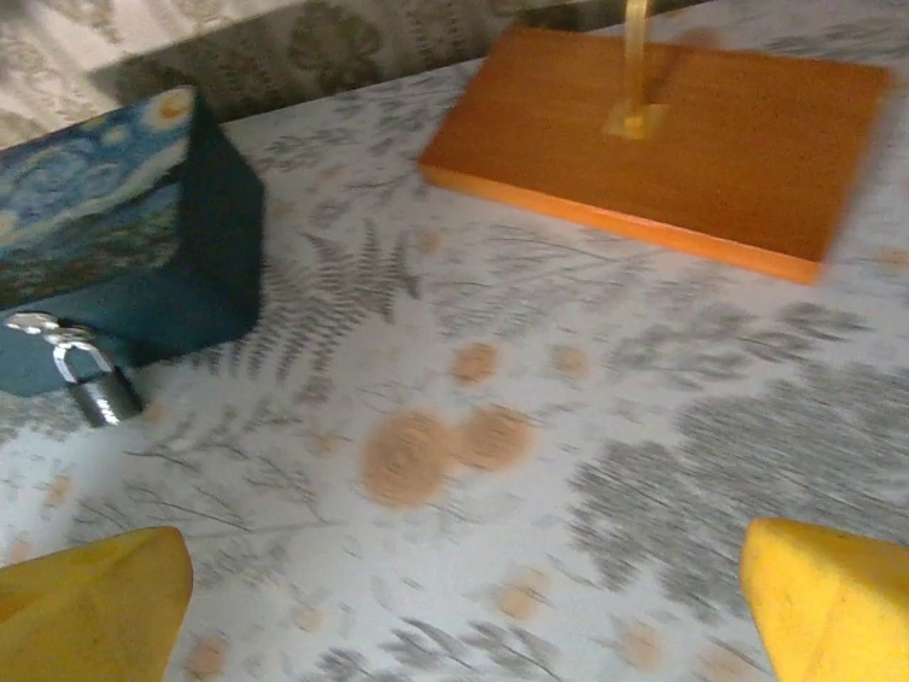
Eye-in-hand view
the blue painting-printed box seen at [142, 242] left or right of hand:
left
the tiny silver metal padlock seen at [100, 387] left or right of hand:
left
the blue painting-printed box seen at [142, 242] height off gripper centerline, wrist view:
up by 0.5 cm
